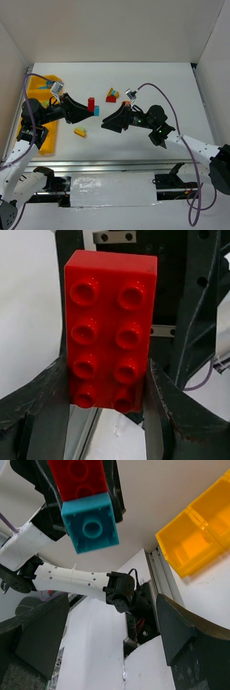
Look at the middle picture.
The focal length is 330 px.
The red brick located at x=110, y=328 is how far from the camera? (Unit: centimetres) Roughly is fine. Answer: 12 cm or so.
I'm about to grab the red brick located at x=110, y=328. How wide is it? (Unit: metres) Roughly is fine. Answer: I'd say 0.03 m.
